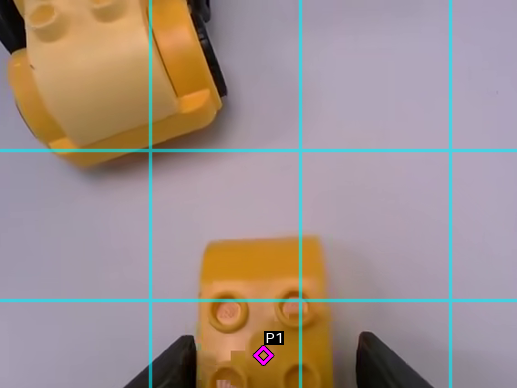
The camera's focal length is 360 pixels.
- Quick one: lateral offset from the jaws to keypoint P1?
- 3mm to the left
